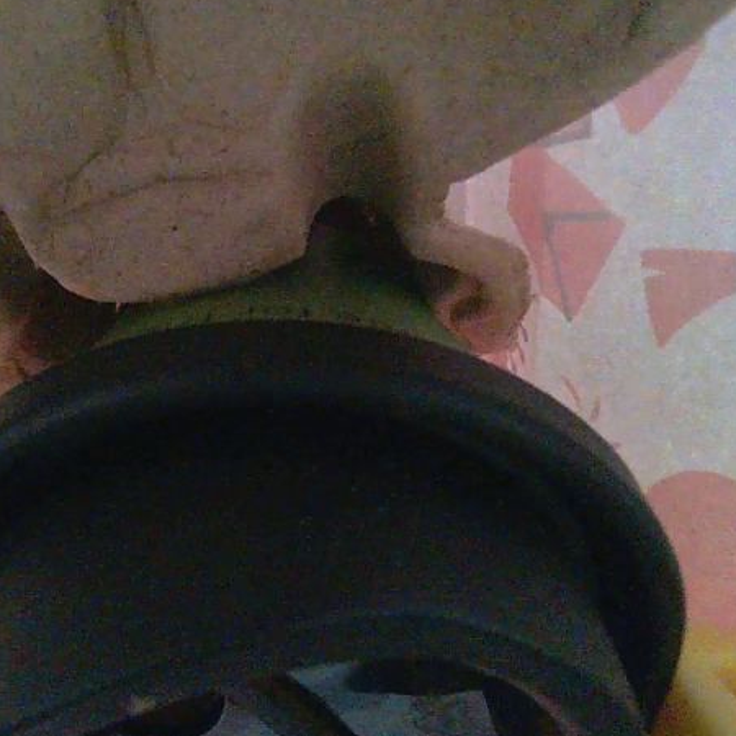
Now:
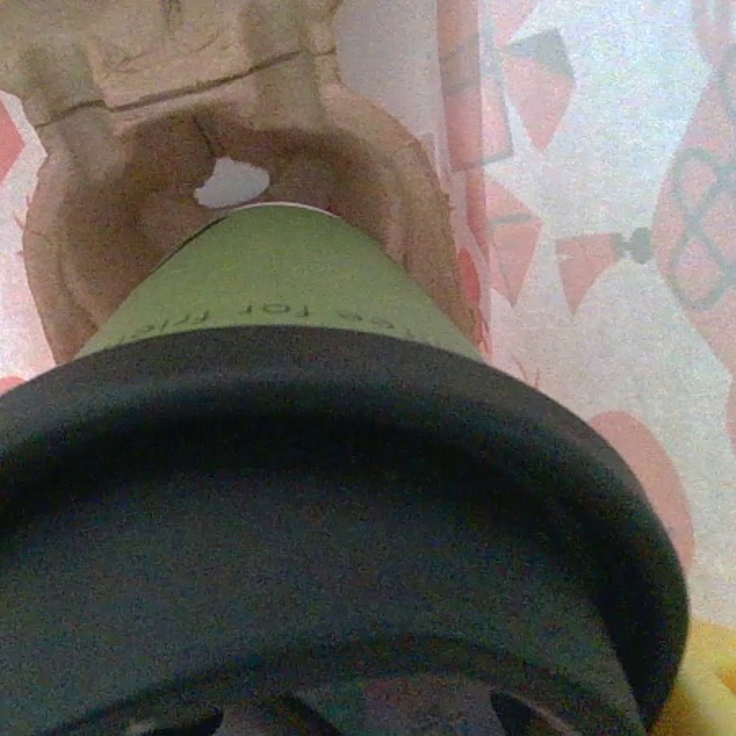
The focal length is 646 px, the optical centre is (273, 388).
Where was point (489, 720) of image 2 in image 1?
on the gripper
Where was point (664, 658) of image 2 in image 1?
on the gripper
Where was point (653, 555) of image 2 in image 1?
on the gripper
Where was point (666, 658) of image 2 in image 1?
on the gripper
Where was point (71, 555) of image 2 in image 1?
on the gripper
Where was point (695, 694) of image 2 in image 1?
on the gripper
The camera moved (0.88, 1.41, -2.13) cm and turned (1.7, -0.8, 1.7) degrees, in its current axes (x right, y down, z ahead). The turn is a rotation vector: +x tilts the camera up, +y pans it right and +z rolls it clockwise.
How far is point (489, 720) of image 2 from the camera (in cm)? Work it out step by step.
Same point in image 1: it moves with the camera, so can't triangulate
Estimated depth ≈ 6.2 cm
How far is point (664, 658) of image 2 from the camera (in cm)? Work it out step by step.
Same point in image 1: it moves with the camera, so can't triangulate
Estimated depth ≈ 6.9 cm
